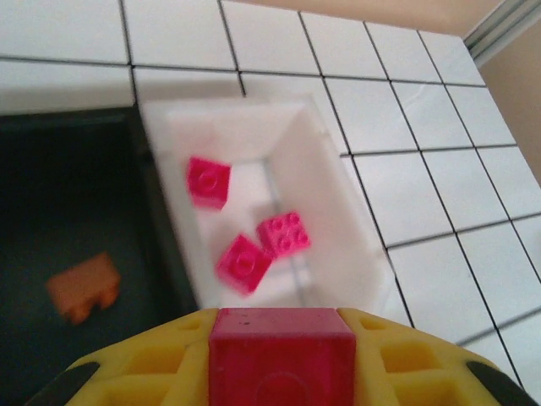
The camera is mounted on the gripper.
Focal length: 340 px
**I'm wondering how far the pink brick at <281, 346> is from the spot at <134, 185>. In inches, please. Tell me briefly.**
That's roughly 6.3in.

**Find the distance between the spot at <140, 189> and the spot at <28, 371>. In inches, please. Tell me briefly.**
Best guess: 4.7in.

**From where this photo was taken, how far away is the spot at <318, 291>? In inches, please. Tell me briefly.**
About 10.5in.

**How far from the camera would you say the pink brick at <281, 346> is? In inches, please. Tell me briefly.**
The pink brick at <281, 346> sits about 2.8in away.

